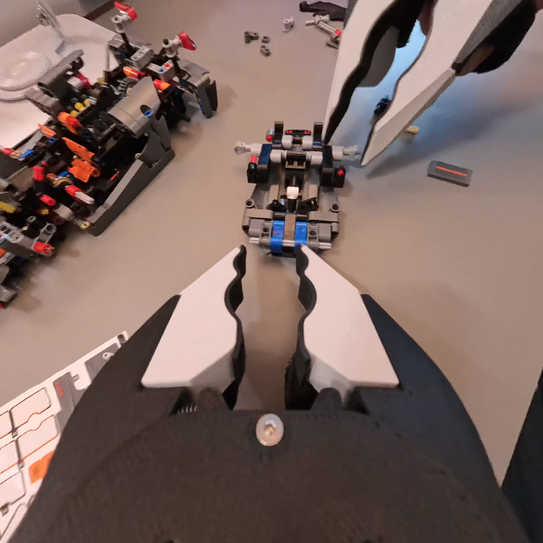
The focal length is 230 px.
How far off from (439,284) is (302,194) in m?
0.119

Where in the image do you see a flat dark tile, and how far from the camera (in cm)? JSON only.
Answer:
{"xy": [449, 173], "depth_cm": 18.9}

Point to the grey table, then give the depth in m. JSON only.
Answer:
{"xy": [411, 264], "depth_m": 0.168}

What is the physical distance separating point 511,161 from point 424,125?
0.251 feet

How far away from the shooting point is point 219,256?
178mm

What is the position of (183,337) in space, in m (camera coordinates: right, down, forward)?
(-0.029, 0.022, 0.075)

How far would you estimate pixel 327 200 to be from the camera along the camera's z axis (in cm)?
18.0

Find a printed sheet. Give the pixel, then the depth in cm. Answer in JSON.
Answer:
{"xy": [38, 411], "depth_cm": 14.6}

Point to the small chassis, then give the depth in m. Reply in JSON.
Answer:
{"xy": [292, 194], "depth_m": 0.171}

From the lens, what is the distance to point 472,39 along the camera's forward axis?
0.116 m

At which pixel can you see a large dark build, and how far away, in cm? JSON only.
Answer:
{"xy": [97, 141], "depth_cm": 18.6}

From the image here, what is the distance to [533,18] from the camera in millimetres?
123

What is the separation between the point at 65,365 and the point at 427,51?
296mm

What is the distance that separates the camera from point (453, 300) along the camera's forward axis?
6.19 inches

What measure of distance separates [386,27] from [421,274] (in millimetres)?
164

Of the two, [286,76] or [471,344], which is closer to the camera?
[471,344]

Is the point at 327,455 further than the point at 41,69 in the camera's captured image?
No

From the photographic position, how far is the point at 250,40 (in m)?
0.270

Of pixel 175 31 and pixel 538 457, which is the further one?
pixel 175 31

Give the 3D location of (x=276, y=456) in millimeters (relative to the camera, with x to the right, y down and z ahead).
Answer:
(1, 37, 45)

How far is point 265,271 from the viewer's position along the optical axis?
0.171 metres

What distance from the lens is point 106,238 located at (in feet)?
0.617
